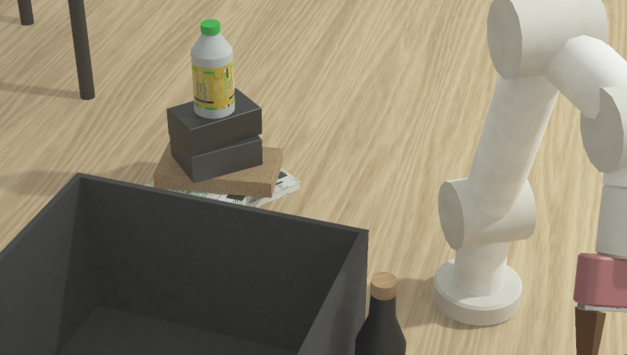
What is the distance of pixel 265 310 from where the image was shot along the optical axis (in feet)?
4.655

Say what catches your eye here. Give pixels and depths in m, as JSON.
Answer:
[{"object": "bottle", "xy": [212, 72], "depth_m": 1.617}]

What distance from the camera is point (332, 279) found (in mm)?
1354

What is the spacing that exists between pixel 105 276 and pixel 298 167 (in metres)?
0.464

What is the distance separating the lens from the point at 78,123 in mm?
1956

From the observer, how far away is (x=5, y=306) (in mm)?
1280

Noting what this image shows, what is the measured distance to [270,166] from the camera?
1726mm

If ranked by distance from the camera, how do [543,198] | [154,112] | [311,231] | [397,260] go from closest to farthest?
[311,231] → [397,260] → [543,198] → [154,112]

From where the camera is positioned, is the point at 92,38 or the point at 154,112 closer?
the point at 154,112

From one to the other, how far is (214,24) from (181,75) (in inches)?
20.72

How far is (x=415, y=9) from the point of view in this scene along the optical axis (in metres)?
2.388

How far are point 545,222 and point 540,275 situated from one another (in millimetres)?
138

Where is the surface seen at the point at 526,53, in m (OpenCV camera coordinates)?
(0.230, -0.134, 1.157)

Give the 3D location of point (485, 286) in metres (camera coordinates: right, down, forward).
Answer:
(0.238, 0.151, 1.482)

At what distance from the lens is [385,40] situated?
7.395ft

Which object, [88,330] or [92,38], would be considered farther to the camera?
[92,38]

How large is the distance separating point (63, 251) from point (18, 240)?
0.385 feet

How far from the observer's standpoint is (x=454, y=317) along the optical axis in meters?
1.494
